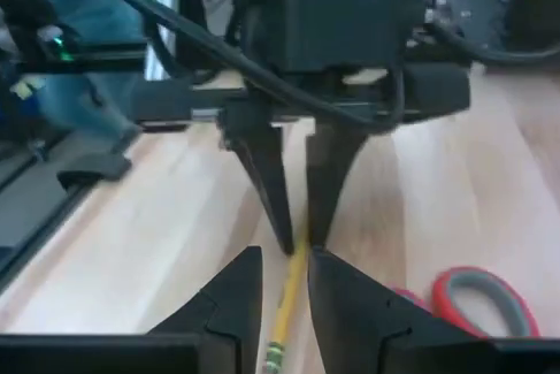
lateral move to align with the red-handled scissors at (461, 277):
10 centimeters right
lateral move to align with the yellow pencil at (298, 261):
2 centimeters right
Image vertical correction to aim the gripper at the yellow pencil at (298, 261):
down
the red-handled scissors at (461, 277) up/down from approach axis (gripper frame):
5 centimeters down
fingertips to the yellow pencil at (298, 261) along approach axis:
9 centimeters
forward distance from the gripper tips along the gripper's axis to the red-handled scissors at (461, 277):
7 centimeters
